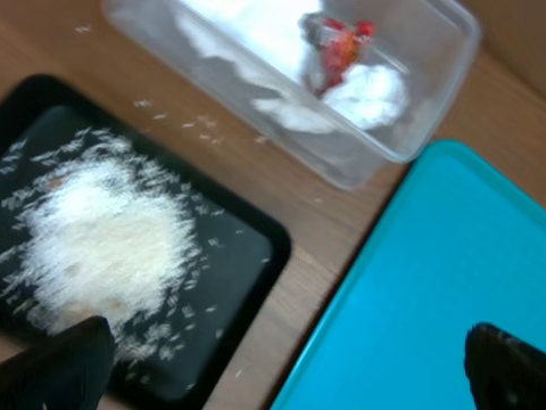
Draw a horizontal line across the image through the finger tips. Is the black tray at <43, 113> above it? Yes
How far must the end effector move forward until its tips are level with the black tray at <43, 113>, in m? 0.264 metres
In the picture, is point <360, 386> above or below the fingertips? Below
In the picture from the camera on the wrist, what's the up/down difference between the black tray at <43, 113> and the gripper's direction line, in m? 0.002 metres up
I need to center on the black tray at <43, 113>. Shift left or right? Left
